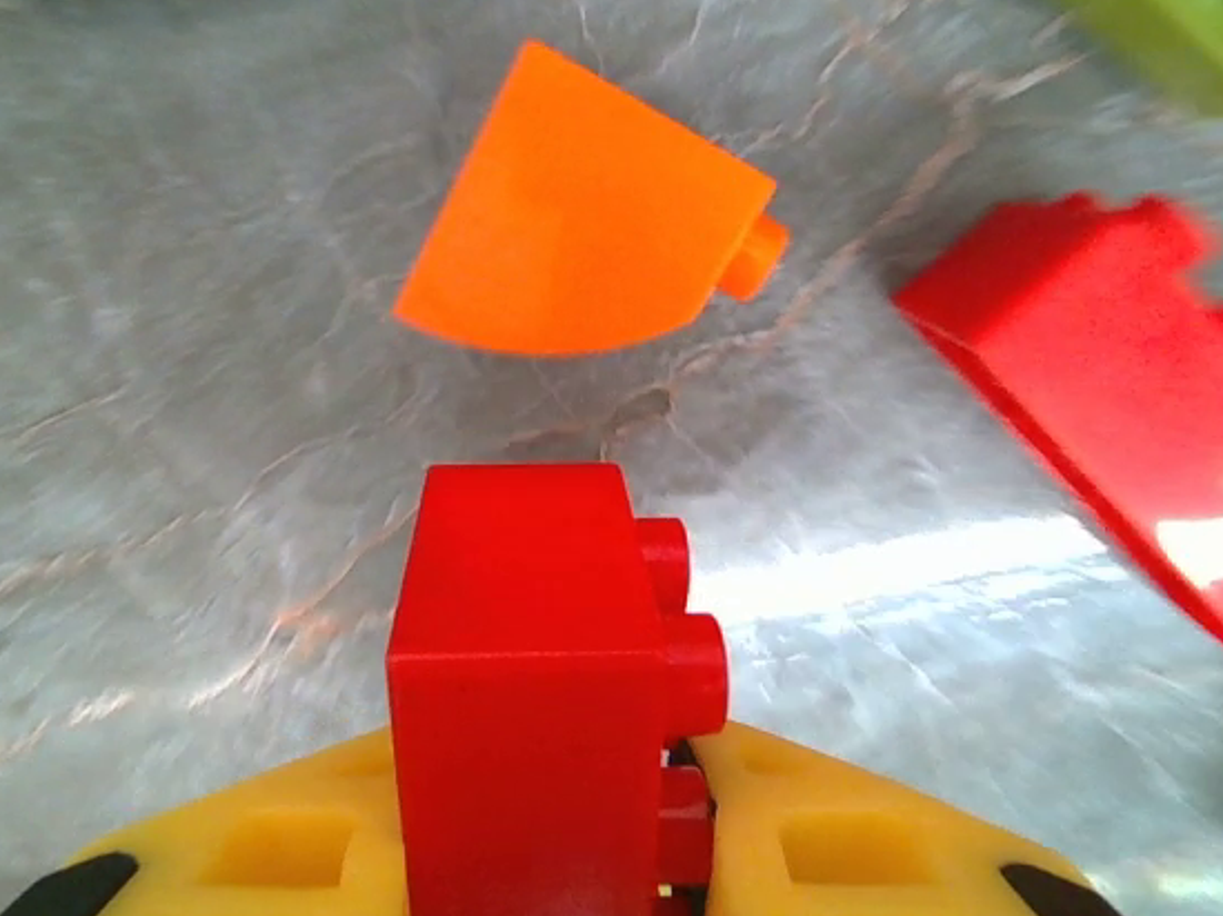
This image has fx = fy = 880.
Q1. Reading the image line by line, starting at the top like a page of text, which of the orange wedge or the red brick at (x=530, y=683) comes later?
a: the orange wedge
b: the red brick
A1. b

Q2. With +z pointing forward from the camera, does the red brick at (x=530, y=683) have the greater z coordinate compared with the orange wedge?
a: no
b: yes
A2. a

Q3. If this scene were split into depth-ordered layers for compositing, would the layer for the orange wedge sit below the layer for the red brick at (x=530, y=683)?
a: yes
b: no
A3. a

